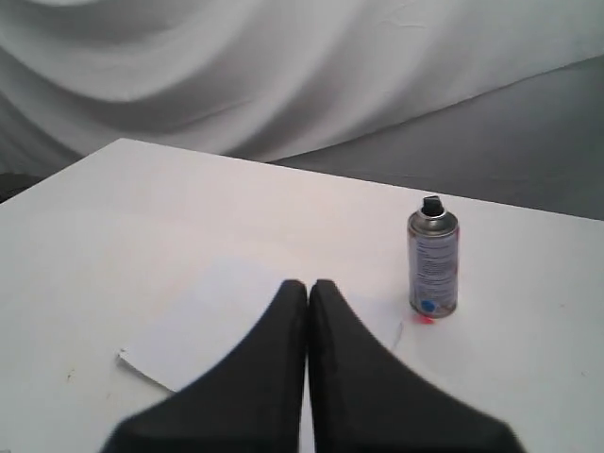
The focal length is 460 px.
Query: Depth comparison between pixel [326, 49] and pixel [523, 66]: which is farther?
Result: pixel [326, 49]
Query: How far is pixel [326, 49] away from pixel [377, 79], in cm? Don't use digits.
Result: fourteen centimetres
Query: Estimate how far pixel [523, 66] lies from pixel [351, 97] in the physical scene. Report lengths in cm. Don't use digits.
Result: thirty-seven centimetres
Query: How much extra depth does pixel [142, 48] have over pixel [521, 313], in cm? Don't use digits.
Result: seventy-two centimetres
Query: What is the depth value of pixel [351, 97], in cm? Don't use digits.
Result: one hundred eleven centimetres
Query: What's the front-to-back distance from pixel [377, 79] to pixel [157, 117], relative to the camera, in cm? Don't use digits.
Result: forty centimetres
